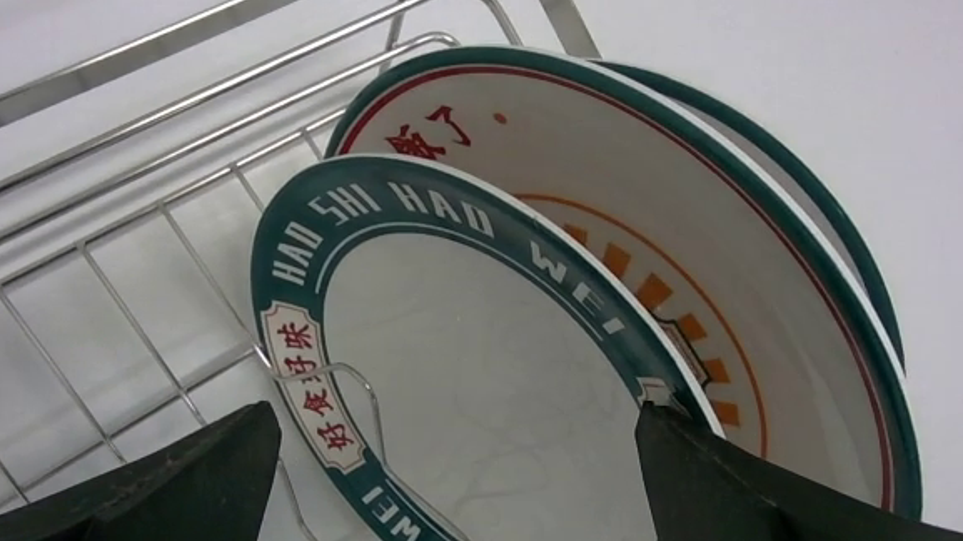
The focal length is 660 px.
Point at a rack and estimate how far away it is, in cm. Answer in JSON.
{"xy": [100, 326], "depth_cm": 24.5}
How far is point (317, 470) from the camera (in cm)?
27.5
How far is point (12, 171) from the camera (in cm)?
23.5
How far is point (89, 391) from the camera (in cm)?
24.4
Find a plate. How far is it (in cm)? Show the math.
Pixel: (775, 326)
Opposite edges: (409, 60), (911, 419)
Size in the image = sqrt((911 - 409)^2 + (419 - 60)^2) = 617 px
Actual size: about 13.7 cm
Depth = focal length * actual size / size in the image = 660 * 13.7 / 617 = 14.7 cm
